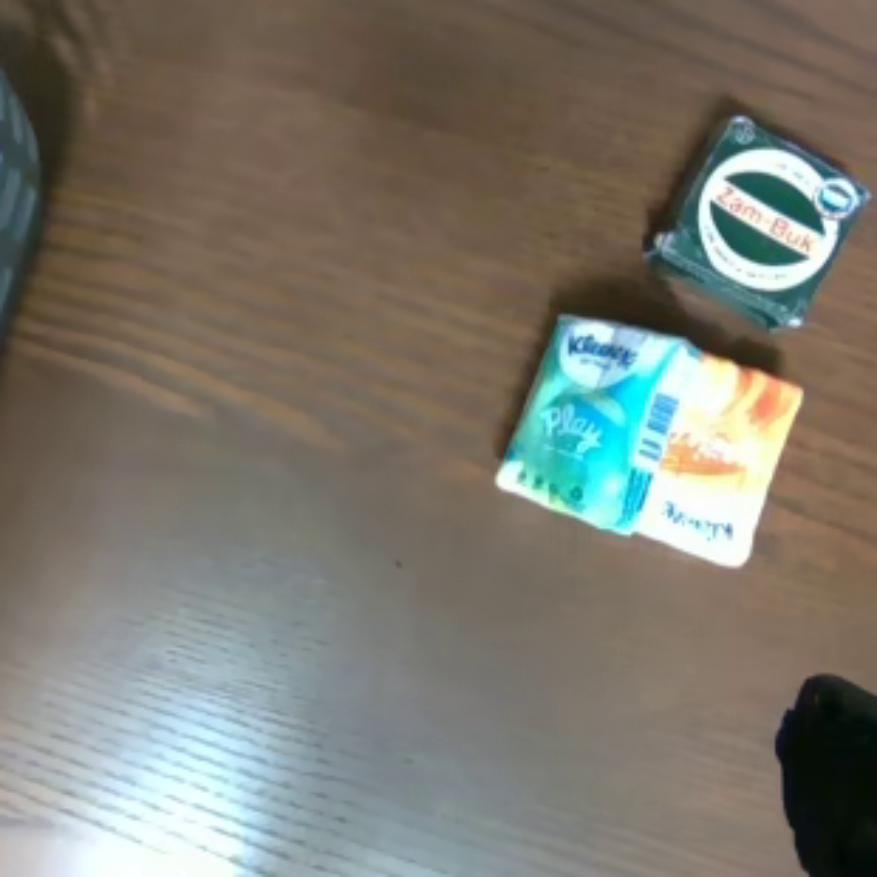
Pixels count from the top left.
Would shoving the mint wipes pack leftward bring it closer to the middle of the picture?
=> Yes.
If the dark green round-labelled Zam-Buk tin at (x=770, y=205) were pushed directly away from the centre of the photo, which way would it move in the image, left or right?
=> Right.
